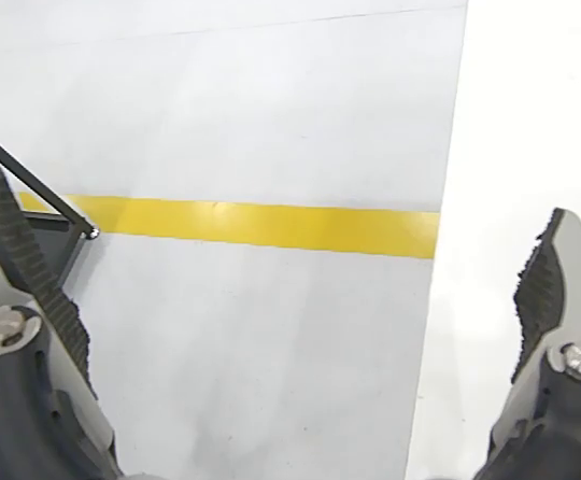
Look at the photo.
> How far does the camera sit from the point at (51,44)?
Roughly 161.9 centimeters
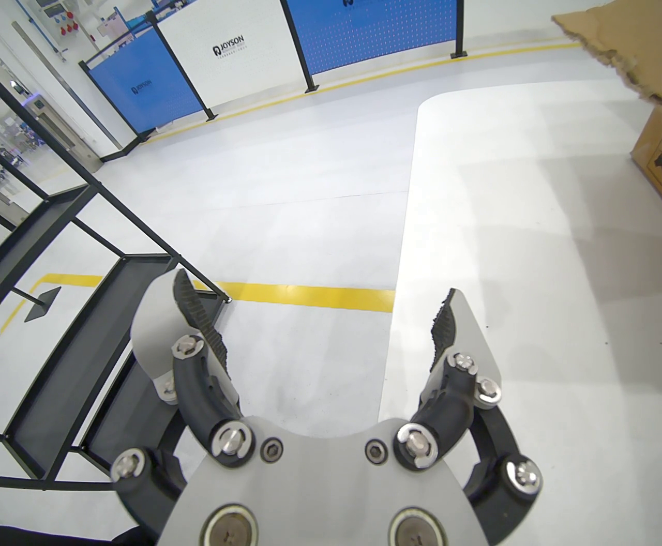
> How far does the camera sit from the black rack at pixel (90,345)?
Roughly 78.3 centimeters
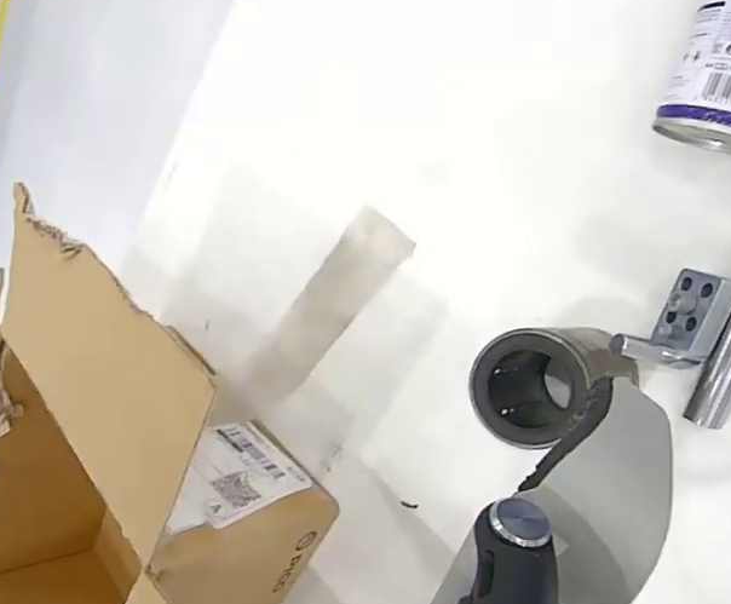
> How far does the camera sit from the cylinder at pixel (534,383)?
Roughly 27.8 centimeters
